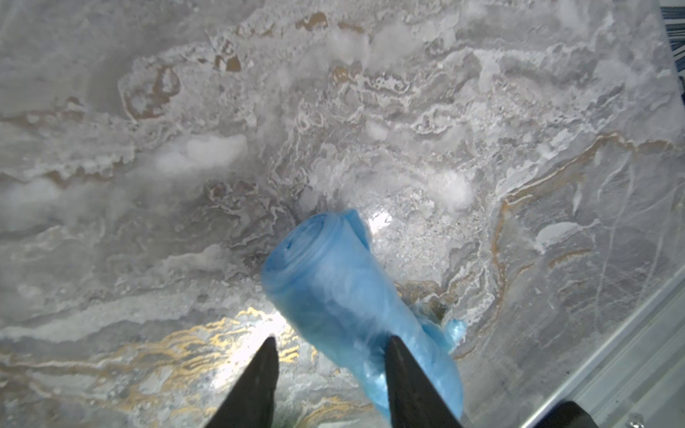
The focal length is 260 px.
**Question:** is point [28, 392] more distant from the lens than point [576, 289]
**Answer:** no

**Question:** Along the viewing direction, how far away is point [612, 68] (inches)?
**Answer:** approximately 5.3 inches

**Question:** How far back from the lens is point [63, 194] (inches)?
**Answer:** approximately 3.5 inches

